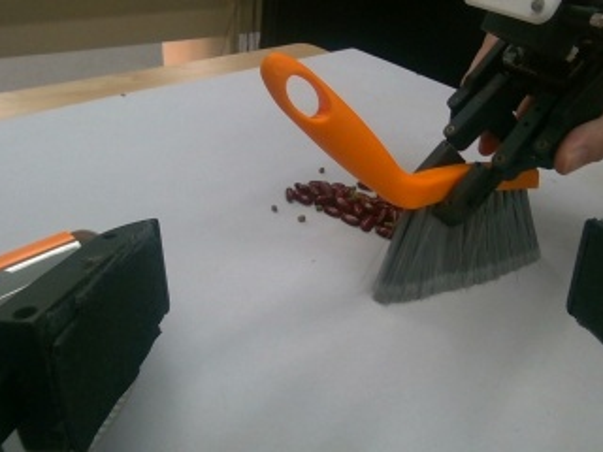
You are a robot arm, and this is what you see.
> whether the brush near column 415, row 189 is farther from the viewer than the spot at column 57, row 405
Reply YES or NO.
YES
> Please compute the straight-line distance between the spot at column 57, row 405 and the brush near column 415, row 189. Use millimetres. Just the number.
199
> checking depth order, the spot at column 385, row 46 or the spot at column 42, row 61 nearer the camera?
spot at column 385, row 46
